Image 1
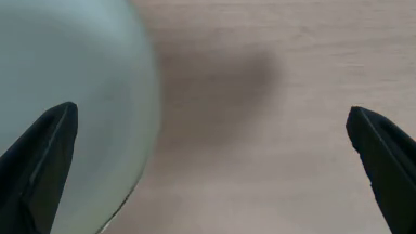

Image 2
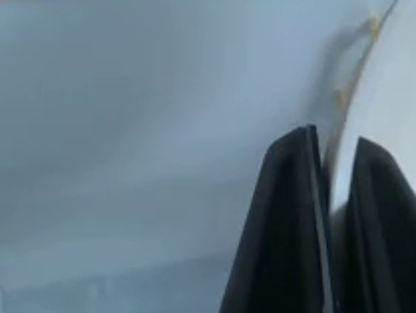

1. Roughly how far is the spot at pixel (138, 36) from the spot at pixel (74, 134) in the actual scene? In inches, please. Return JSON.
{"estimate_in": 4.8}
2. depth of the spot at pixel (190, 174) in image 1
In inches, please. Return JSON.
{"estimate_in": 6.9}
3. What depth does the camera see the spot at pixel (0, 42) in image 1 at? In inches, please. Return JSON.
{"estimate_in": 6.8}
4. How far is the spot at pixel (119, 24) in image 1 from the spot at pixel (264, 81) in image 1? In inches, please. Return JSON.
{"estimate_in": 3.1}
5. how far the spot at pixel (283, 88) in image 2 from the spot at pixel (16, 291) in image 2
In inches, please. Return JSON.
{"estimate_in": 22.1}
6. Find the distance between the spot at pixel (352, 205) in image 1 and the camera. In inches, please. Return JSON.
{"estimate_in": 7.2}
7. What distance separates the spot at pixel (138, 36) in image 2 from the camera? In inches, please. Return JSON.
{"estimate_in": 13.8}
